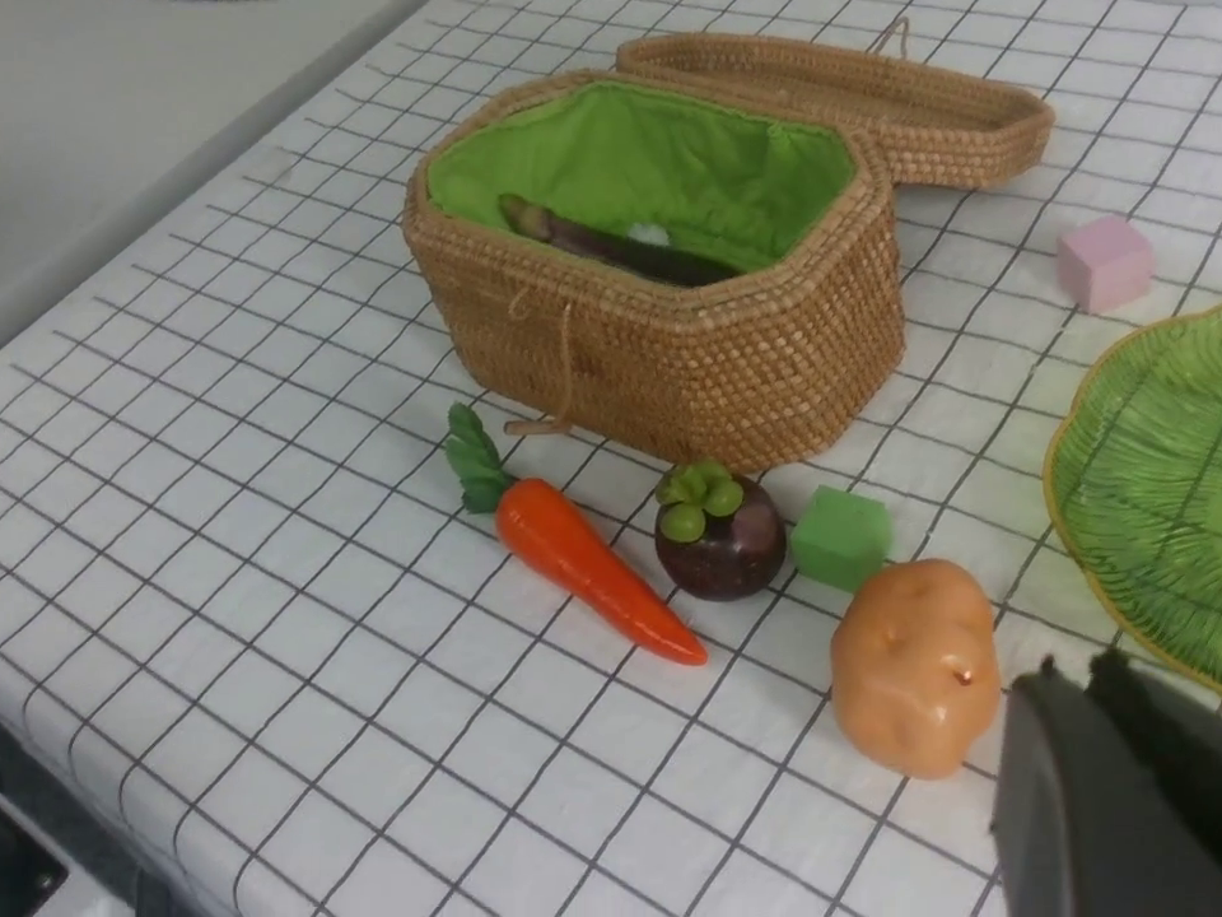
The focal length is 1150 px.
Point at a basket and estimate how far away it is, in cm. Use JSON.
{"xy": [726, 371], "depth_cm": 55.6}
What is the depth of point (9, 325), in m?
0.98
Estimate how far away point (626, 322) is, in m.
0.56
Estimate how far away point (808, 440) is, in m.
0.61
